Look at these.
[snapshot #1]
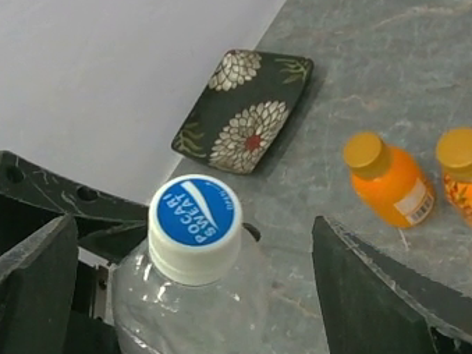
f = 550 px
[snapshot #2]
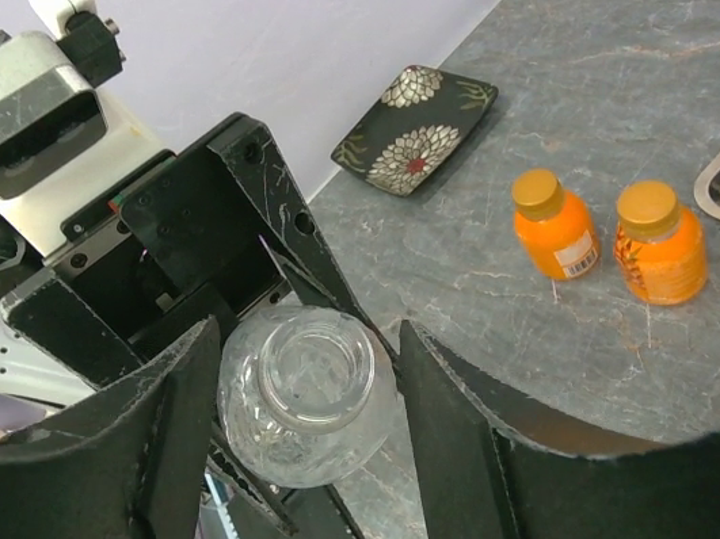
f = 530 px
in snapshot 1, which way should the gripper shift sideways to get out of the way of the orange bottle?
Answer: left
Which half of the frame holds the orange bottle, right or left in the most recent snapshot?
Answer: right
